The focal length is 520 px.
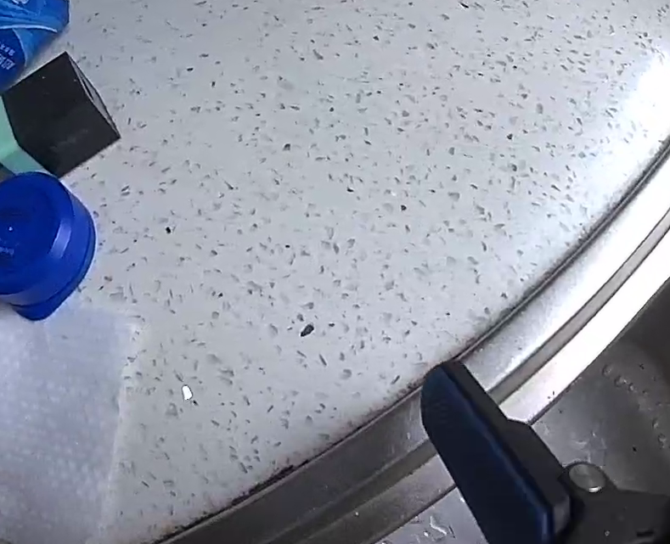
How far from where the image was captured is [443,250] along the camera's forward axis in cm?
15.5

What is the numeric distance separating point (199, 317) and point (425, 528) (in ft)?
0.795

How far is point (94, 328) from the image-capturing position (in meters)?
0.147

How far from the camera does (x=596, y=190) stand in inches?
6.24

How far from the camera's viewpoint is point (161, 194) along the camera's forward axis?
162 millimetres

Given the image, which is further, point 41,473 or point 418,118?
point 418,118

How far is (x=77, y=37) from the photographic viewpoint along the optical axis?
7.18 inches

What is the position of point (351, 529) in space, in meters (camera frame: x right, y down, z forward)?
(0.008, 0.074, 0.137)

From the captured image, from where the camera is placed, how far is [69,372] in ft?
0.472

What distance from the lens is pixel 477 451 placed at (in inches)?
3.67

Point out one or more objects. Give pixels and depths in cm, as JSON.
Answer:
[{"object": "paper towel", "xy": [31, 401], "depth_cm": 14.2}, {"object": "tabletop", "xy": [330, 61], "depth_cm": 17.3}, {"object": "blue cap", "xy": [29, 243], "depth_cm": 13.6}]

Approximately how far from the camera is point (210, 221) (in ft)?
0.522

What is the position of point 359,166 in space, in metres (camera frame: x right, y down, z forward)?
(0.008, -0.033, 0.162)

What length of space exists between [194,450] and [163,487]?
0.61 inches

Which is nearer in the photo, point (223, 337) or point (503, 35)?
point (223, 337)

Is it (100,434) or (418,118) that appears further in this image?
(418,118)

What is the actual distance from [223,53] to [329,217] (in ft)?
0.250

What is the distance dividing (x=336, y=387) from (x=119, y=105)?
0.126 metres
